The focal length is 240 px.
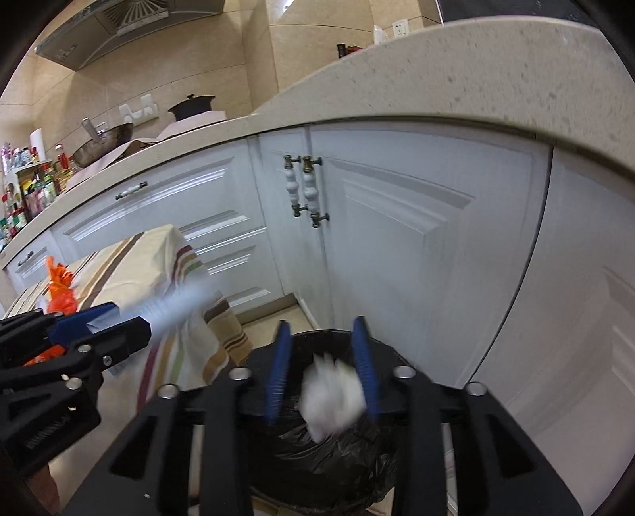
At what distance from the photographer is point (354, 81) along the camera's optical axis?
16.0 cm

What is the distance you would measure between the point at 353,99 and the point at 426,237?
5.53 inches

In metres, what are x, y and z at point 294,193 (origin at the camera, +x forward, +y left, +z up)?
(0.422, 0.048, 0.132)

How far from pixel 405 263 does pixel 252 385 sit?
213mm

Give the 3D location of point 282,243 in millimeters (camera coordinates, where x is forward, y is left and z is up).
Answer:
(815, 130, 80)

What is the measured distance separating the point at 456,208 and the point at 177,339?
0.329 metres

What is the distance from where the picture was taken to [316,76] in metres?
0.203

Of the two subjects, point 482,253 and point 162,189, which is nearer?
point 482,253

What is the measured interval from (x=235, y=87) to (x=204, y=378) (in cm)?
129.4

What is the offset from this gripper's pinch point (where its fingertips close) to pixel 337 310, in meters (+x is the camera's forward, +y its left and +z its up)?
(0.391, -0.035, -0.059)

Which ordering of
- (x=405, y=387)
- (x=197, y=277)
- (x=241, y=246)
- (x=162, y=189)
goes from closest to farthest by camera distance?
1. (x=405, y=387)
2. (x=197, y=277)
3. (x=162, y=189)
4. (x=241, y=246)

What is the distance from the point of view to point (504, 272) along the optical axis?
0.451ft

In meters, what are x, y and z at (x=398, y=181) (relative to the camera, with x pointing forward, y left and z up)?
(0.213, -0.073, 0.081)

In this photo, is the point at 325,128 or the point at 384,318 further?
the point at 384,318

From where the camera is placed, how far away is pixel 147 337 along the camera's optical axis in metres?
0.108

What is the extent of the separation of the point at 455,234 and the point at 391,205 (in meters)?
0.083

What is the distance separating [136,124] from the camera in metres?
0.768

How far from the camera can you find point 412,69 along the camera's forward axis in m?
0.106

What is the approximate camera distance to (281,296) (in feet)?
3.278

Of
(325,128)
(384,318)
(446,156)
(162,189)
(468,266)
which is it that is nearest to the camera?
(446,156)

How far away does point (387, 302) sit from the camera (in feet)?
1.023

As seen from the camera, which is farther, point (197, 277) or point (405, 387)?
point (197, 277)

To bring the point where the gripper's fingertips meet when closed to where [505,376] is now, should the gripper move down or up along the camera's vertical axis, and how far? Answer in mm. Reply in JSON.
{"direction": "down", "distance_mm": 58}

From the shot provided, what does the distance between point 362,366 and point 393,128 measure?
19.5 cm

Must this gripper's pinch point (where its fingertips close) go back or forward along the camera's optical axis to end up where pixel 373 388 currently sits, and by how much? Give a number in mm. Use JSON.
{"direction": "back", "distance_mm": 57}

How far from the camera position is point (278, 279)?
95.0 centimetres

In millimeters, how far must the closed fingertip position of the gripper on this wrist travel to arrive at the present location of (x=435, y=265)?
135
